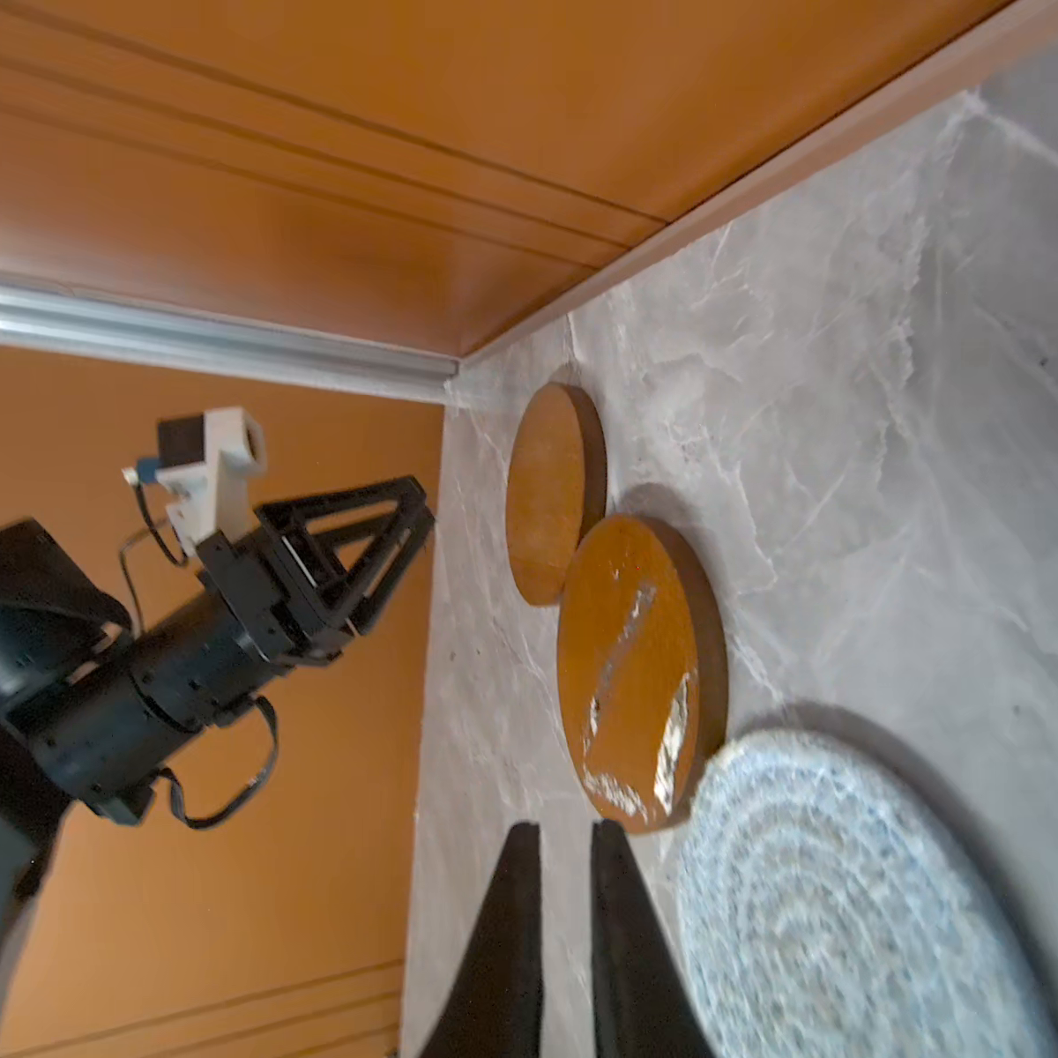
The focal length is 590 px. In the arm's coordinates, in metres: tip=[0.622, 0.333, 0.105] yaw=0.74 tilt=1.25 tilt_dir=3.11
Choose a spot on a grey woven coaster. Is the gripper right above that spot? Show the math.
Grey woven coaster: pixel (850, 945)
Spot straight below the gripper: (886, 807)
Offset right in the image ≈ -0.015 m
Offset up in the image ≈ -0.030 m
Image right, in the arm's axes = (cos(yaw), sin(yaw)) = (cos(0.74), sin(0.74)) = (0.738, 0.674)
Image up, in the arm's axes = (-sin(yaw), cos(yaw)) = (-0.674, 0.738)
Move = offset right * image right + offset up * image up = -0.015 * (0.738, 0.674) + (-0.030) * (-0.674, 0.738) = (0.009, -0.032) m
Goal = tip + move = (0.622, 0.333) + (0.009, -0.032) = (0.631, 0.301) m
Length of the move = sqrt(0.009^2 + (-0.032)^2) = 0.033 m
Lined up (within 0.02 m)? 0.033 >= 0.02, so no
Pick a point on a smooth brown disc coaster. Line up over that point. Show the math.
Smooth brown disc coaster: pixel (644, 677)
Spot straight below the gripper: (886, 807)
Offset right in the image ≈ -0.091 m
Offset up in the image ≈ 0.025 m
Image right, in the arm's axes = (cos(yaw), sin(yaw)) = (cos(0.74), sin(0.74)) = (0.738, 0.674)
Image up, in the arm's axes = (-sin(yaw), cos(yaw)) = (-0.674, 0.738)
Move = offset right * image right + offset up * image up = -0.091 * (0.738, 0.674) + 0.025 * (-0.674, 0.738) = (-0.084, -0.043) m
Goal = tip + move = (0.622, 0.333) + (-0.084, -0.043) = (0.538, 0.290) m
Length of the move = sqrt((-0.084)^2 + (-0.043)^2) = 0.094 m
Lined up to begin with (within 0.02 m)? 0.094 >= 0.02, so no
